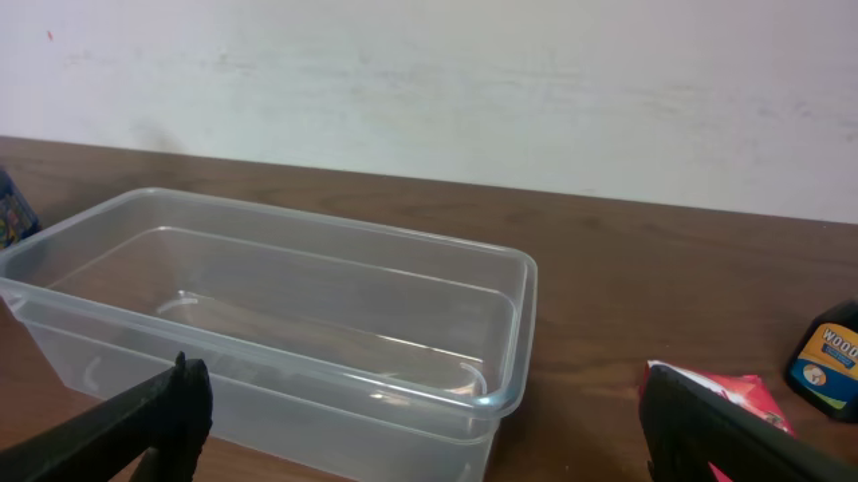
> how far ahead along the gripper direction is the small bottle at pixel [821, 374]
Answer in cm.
About 16.0 cm along the axis.
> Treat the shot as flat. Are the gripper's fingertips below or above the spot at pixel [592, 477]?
In the shot, the gripper's fingertips are above the spot at pixel [592, 477].
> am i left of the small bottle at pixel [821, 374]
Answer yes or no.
Yes.
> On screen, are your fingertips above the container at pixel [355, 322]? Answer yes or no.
No.
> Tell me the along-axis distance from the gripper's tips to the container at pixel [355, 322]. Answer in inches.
About 8.5 in, forward only.
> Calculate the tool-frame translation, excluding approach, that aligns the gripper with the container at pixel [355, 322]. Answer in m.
The gripper should go 0.057 m left and 0.133 m down.
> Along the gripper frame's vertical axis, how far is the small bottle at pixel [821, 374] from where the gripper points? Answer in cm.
It's 13.5 cm down in the gripper's frame.
